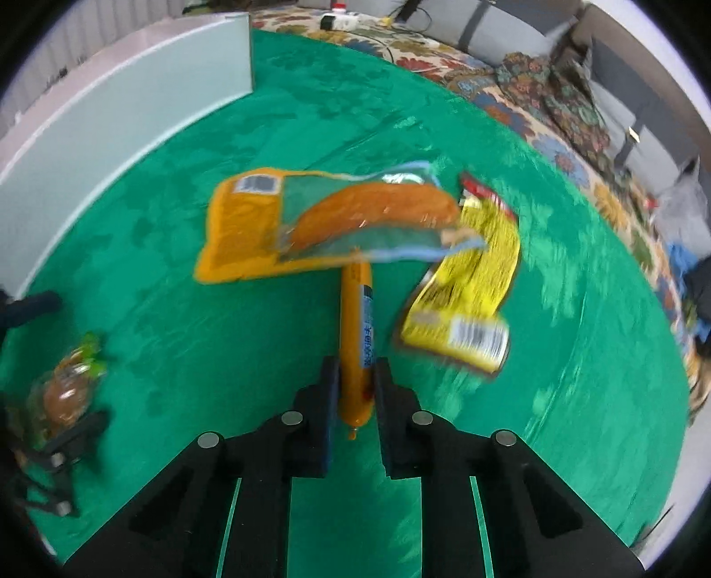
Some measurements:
As for pixel <208, 339> and pixel <468, 161>, the farther away is pixel <468, 161>.
Pixel <353, 77> lies at roughly 0.261 meters from the camera.
In camera coordinates, pixel <329, 273> has a depth of 0.156 meters.
